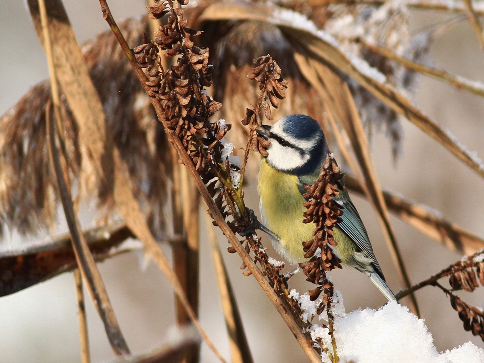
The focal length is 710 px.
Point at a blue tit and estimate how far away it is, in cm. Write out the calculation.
Position in the image: (288, 200)
Edges: (265, 125), (390, 300)
Apparent size = √((390 - 265)² + (300 - 125)²) = 215 px
Actual size ≈ 11.0 cm
Distance from the camera = focal length · actual size / apparent size = 710 · 11.0 / 215 = 36.3 cm
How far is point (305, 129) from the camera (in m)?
0.351
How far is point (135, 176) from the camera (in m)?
0.383
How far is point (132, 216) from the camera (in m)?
0.314
